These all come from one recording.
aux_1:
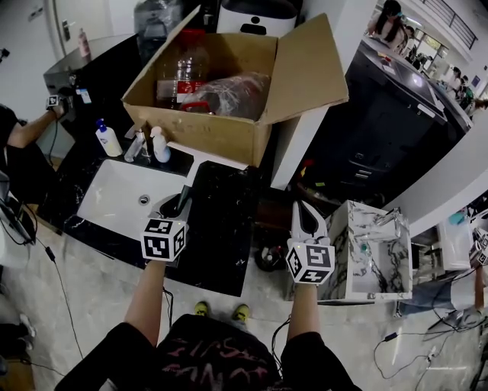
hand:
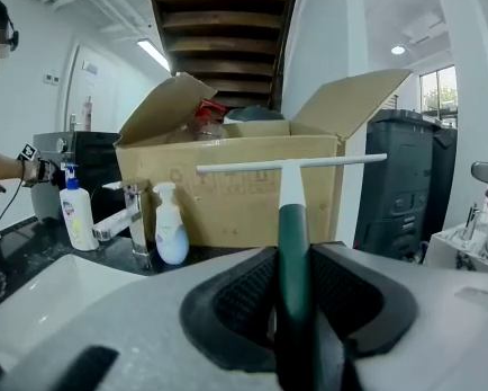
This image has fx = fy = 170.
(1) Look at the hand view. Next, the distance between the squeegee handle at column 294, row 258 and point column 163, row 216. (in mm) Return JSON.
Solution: {"result_mm": 305}
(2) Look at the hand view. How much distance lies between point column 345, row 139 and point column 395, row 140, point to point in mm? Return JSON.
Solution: {"result_mm": 594}
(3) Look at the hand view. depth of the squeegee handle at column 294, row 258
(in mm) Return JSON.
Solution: {"result_mm": 99}
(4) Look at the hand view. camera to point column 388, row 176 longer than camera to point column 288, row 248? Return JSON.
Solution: {"result": true}
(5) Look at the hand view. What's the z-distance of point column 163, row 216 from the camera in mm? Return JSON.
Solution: {"result_mm": 339}
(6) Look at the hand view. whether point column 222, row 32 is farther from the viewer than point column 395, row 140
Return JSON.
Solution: {"result": true}
